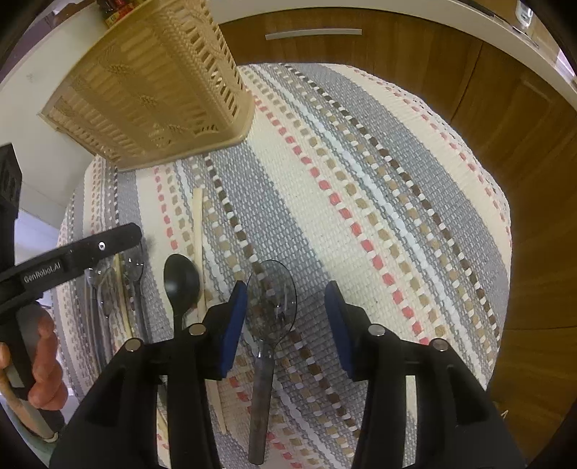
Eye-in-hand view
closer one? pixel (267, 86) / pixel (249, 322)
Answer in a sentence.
Depth-wise, of pixel (267, 86) and pixel (249, 322), the nearer is pixel (249, 322).
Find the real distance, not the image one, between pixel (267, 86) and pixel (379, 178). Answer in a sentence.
The distance separating pixel (267, 86) and pixel (379, 178) is roughly 6.0 inches.
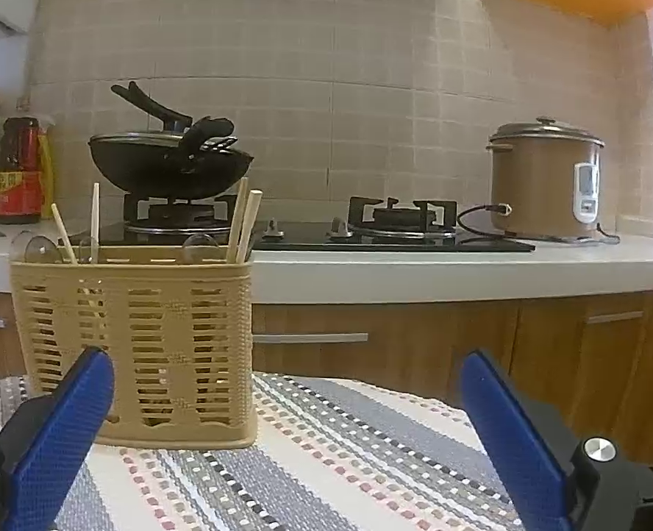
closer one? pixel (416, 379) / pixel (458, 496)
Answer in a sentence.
Depth-wise, of pixel (416, 379) and pixel (458, 496), the nearer is pixel (458, 496).
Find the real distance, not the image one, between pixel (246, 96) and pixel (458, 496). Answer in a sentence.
The distance separating pixel (246, 96) and pixel (458, 496) is roughly 39.2 inches.
